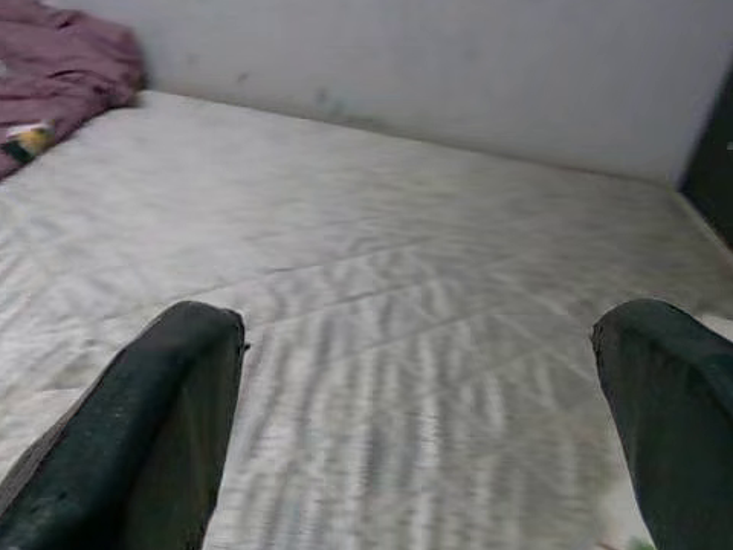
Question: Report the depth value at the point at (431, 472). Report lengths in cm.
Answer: 60.0 centimetres

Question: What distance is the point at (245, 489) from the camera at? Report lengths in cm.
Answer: 55.1 centimetres

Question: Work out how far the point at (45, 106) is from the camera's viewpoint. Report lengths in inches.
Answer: 45.3 inches

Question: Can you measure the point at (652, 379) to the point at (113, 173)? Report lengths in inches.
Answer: 42.3 inches

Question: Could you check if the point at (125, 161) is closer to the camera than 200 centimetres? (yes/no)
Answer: Yes

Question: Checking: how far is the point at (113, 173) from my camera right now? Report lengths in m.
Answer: 1.041 metres

